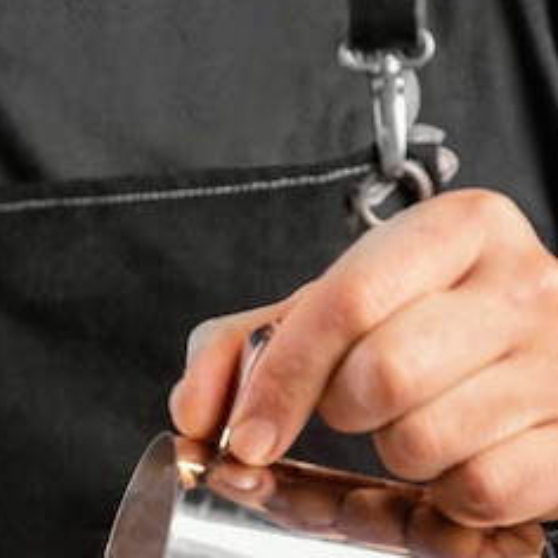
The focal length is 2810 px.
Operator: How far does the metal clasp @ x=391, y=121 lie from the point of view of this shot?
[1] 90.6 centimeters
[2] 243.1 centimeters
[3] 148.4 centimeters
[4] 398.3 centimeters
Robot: [1] 90.6 centimeters
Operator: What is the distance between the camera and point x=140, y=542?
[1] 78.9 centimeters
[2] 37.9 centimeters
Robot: [1] 78.9 centimeters
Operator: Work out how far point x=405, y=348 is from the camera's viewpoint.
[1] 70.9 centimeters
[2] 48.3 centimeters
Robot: [1] 70.9 centimeters
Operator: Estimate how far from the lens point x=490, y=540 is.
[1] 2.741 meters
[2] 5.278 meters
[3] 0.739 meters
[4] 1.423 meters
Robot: [3] 0.739 meters
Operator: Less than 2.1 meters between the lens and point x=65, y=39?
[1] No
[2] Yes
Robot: [2] Yes
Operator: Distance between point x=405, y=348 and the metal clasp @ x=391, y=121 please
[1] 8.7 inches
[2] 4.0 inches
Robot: [1] 8.7 inches
